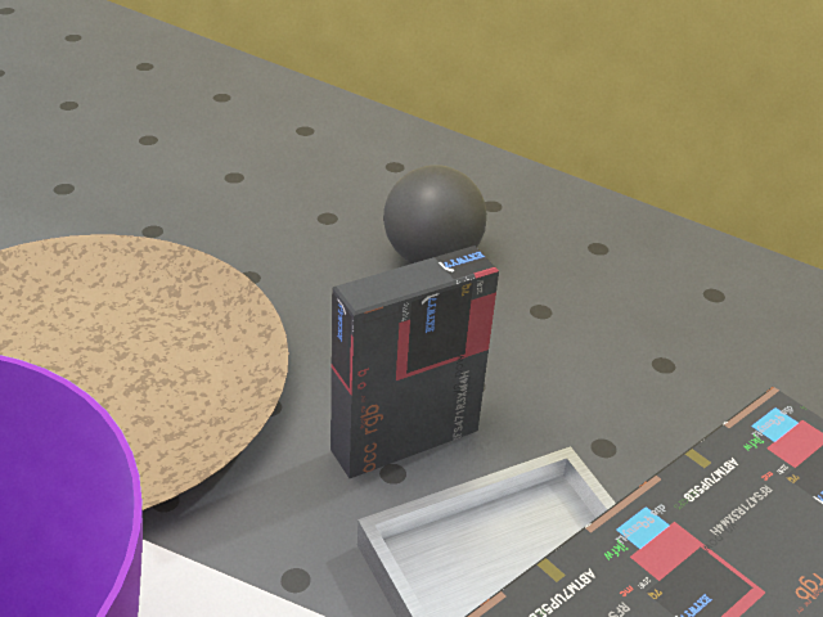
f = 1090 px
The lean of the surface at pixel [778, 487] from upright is 90 deg.
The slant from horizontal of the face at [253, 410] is 23 deg.
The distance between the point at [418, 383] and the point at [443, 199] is 9.5 centimeters.
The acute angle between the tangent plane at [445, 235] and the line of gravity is 14 deg.
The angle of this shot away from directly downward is 50 deg.
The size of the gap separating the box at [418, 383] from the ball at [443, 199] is 6.3 centimeters.
